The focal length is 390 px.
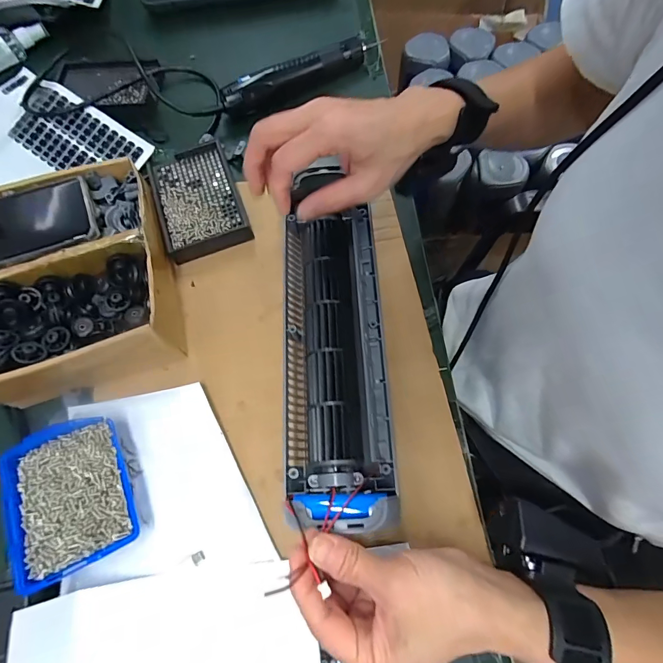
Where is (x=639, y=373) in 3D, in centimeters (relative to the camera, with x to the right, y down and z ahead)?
(16.2, 2.2, 20.3)

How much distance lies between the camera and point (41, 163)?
0.485 meters

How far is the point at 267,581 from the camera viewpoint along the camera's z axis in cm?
30.0

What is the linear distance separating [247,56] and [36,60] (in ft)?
1.005

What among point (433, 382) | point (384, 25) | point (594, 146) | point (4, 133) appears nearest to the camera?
point (594, 146)

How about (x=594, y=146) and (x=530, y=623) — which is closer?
(x=530, y=623)

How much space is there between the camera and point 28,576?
0.916ft

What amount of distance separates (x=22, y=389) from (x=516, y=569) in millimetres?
408

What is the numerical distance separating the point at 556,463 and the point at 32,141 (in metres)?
0.678

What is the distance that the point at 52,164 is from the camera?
48.0 centimetres

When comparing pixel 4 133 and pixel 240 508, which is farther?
pixel 4 133

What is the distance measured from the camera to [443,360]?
0.364 meters

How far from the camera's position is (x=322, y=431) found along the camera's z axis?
0.293 metres

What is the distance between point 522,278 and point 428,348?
4.29 inches

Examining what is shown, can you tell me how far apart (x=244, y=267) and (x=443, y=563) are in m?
0.325

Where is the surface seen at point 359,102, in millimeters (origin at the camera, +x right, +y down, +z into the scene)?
(20, -167, 281)

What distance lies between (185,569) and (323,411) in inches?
6.62

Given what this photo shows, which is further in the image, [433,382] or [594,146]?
[433,382]

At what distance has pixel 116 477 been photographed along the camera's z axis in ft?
1.030

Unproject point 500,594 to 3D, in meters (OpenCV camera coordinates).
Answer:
(0.095, 0.148, 0.218)

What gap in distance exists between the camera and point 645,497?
20.7 cm

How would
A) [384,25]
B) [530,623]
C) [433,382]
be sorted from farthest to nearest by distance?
[384,25] > [433,382] > [530,623]

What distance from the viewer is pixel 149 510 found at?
32.7 centimetres
